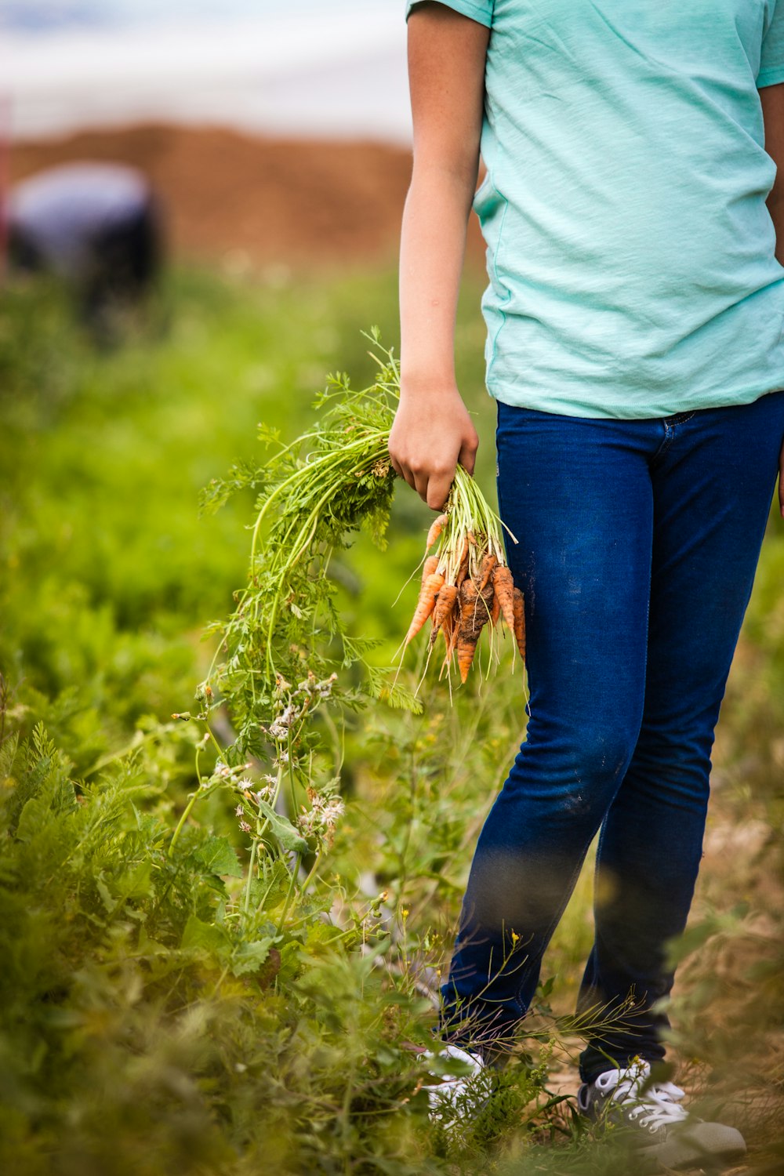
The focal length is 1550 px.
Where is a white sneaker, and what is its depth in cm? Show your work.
Location: (457, 1086)
Endpoints: (454, 1126), (459, 1047)
Size in pixels = sqrt((459 - 454)^2 + (1126 - 1047)^2) = 79 px
Physical size ≈ 9.0 cm
Distance = focal length * physical size / size in pixels = 1550 * 9.0 / 79 = 176.6 cm
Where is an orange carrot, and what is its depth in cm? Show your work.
Location: (424, 604)
Endpoints: (407, 644), (438, 571)
Size in pixels = sqrt((438 - 407)^2 + (644 - 571)^2) = 79 px
Physical size ≈ 9.2 cm
Distance = focal length * physical size / size in pixels = 1550 * 9.2 / 79 = 180.5 cm
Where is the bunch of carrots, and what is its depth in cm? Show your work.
Location: (466, 578)
Endpoints: (464, 680), (466, 475)
Size in pixels = sqrt((466 - 464)^2 + (680 - 475)^2) = 205 px
Physical size ≈ 23.7 cm
Distance = focal length * physical size / size in pixels = 1550 * 23.7 / 205 = 179.2 cm
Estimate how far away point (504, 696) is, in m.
2.512
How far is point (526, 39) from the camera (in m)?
1.777
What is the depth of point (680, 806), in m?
1.898
